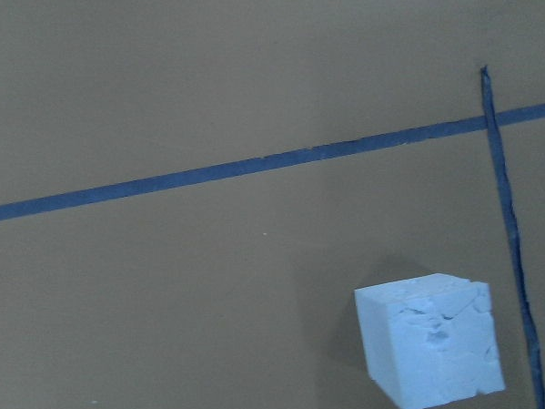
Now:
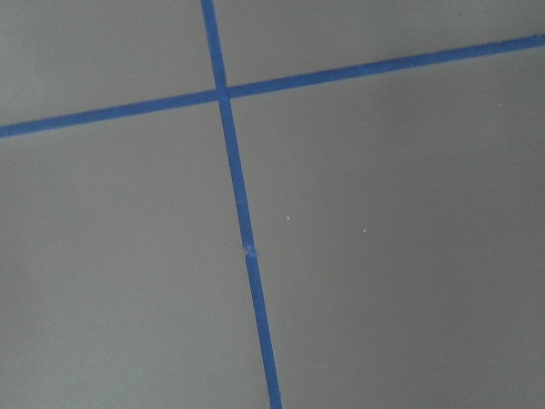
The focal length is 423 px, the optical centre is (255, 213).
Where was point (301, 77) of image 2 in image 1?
[17, 206]
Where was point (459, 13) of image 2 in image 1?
[214, 124]
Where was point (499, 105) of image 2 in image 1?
[268, 233]
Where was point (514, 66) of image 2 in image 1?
[283, 186]
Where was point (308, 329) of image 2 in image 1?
out of view
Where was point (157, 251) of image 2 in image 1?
out of view
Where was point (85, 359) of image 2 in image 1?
out of view
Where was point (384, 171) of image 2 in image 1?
[128, 320]
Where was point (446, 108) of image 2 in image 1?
[202, 239]
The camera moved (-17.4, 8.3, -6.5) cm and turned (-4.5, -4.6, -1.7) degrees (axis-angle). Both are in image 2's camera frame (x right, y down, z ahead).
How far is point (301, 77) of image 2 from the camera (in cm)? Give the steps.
In image 1: (17, 206)
Lens distortion: small
With the camera's turn undone = (17, 206) rotated by (4.5, 4.6, 1.7) degrees = (60, 167)
Disparity in x = 60 - 301 = -241 px
Pixels from centre = 60 - 255 = -195 px
Depth = (focal length * move right - pixels from centre * move ahead) / disparity = (423 * (-17.4) - (-195) * (-6.5)) / (-241) = (-7360.2 - 1267.5) / (-241) = -8627.7 / (-241) = 35.8 cm
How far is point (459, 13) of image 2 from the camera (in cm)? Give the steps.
In image 1: (214, 124)
Lens distortion: small
With the camera's turn undone = (214, 124) rotated by (4.5, 4.6, 1.7) degrees = (251, 88)
Disparity in x = 251 - 459 = -208 px
Pixels from centre = 251 - 255 = -4 px
Depth = (focal length * move right - pixels from centre * move ahead) / disparity = (423 * (-17.4) - (-4) * (-6.5)) / (-208) = (-7360.2 - 26) / (-208) = -7386.2 / (-208) = 35.5 cm
